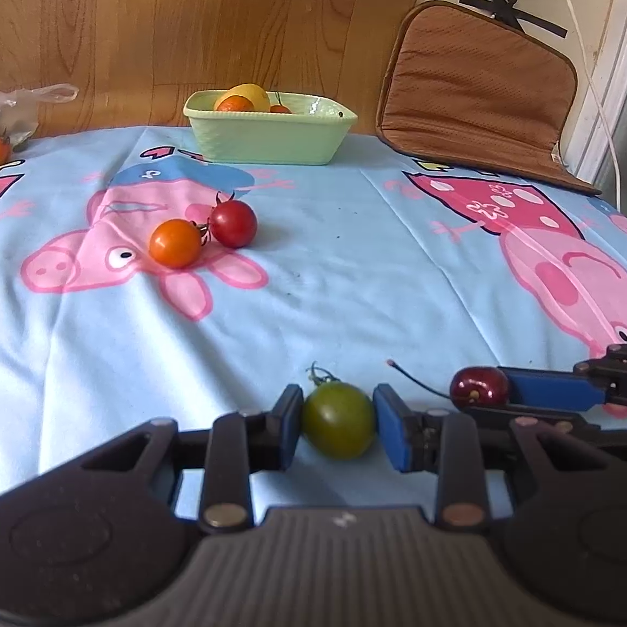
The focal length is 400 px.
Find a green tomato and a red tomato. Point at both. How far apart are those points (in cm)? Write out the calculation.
Green tomato: pixel (338, 419), depth ≈ 13.4 cm
Red tomato: pixel (233, 222), depth ≈ 23.9 cm
Offset in the image plane ≈ 11.1 cm
Depth offset = 23.9 - 13.4 = 10.5 cm
Total distance = √(offset in the image plane² + depth offset²) = √(11.1² + 10.5²) = 15.3 cm
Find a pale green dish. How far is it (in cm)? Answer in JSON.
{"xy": [275, 143], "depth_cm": 36.0}
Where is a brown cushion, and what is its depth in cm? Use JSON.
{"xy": [478, 92], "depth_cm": 56.9}
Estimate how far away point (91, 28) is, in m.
0.369
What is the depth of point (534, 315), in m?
0.251
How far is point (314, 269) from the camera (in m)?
0.243
